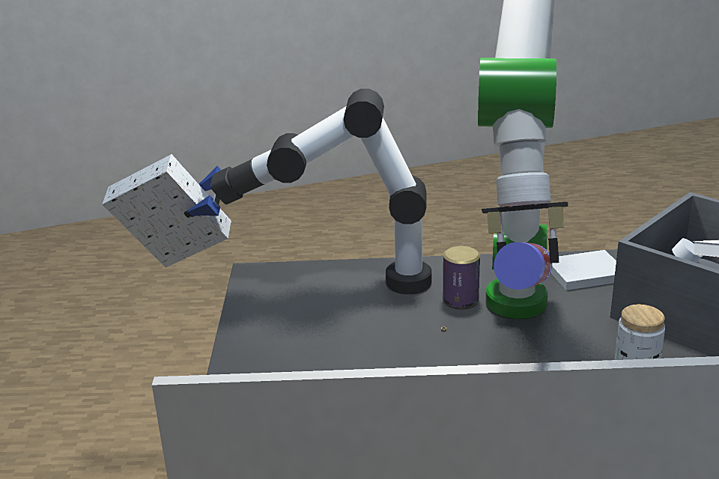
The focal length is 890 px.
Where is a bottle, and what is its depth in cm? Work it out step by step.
Pixel: (522, 265)
Edge pixels: (522, 242), (522, 288)
Apparent size = 288 - 242 = 46 px
True size: about 5.8 cm
Distance = focal length * true size / apparent size = 890 * 5.8 / 46 = 112.2 cm
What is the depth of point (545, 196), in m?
1.205
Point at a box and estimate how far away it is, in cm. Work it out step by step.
Pixel: (163, 209)
Edge pixels: (132, 174), (201, 251)
Apparent size = sqrt((201 - 132)^2 + (251 - 174)^2) = 103 px
True size: about 21.8 cm
Distance = focal length * true size / apparent size = 890 * 21.8 / 103 = 188.4 cm
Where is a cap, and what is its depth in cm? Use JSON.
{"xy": [686, 251], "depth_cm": 173.4}
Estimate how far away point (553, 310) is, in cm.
179.1
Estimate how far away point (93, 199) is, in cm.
394.1
